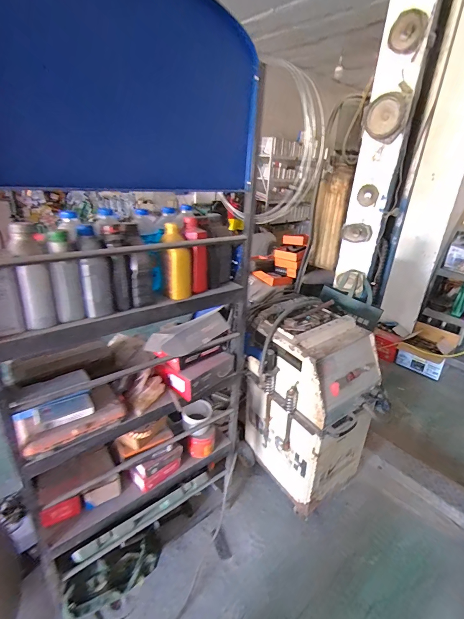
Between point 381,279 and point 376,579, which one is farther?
point 381,279

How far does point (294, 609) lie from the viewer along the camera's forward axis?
4.093ft

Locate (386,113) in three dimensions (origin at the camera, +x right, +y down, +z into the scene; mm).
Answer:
(657, -833, 1338)

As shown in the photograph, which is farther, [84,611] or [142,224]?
[84,611]

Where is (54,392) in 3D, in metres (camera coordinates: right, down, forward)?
(-0.518, 0.243, 0.920)

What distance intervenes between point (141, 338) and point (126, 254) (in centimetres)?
60.1

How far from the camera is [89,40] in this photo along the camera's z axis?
47.5 cm

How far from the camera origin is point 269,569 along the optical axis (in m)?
1.37

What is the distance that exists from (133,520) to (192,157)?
124.3 centimetres

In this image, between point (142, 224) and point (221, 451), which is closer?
point (142, 224)

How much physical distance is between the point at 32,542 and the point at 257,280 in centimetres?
162.8

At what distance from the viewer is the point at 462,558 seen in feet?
4.61

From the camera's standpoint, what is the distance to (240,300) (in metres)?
1.13

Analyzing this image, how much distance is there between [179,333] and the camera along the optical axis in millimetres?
1061

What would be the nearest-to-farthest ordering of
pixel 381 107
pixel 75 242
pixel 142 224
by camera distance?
pixel 75 242, pixel 142 224, pixel 381 107

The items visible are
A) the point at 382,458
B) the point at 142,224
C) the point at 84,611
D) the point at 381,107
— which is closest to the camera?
the point at 142,224

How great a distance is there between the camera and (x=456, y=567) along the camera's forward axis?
137.6 cm

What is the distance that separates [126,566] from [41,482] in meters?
0.46

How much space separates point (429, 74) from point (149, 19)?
131.9 cm

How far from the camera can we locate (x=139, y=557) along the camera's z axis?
1.20 metres

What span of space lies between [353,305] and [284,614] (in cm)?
134.5

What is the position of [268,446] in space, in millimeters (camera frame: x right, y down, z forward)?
(188, 696, 1599)

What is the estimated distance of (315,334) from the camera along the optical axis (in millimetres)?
1287
